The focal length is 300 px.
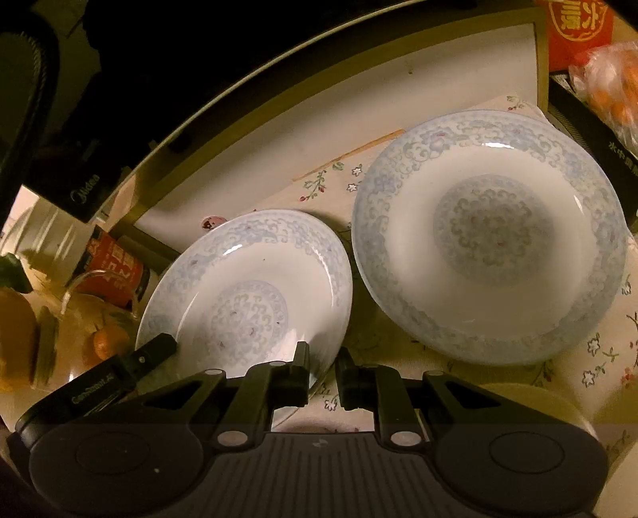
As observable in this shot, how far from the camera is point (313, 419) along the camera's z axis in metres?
0.17

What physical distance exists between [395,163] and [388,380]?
17.1 centimetres

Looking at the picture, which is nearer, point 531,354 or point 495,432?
point 495,432

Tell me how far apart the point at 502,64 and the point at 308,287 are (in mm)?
271

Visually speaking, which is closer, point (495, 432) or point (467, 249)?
point (495, 432)

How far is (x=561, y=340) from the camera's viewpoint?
0.379 feet

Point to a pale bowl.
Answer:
[534,403]

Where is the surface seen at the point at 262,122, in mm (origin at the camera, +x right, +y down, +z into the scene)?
(-50, -133, 220)

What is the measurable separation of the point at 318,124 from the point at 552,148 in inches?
7.55

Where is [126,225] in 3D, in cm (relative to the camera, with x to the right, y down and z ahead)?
(-21.7, -6.2, 27.5)

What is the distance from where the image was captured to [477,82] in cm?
20.0

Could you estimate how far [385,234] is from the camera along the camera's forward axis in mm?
199

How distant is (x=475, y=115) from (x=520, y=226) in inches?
3.61

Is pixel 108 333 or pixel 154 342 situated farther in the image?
pixel 108 333

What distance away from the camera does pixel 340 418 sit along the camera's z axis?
0.544 feet

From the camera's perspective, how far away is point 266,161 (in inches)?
9.99

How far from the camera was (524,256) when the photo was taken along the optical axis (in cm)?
15.0

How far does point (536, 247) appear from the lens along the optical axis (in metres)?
0.15
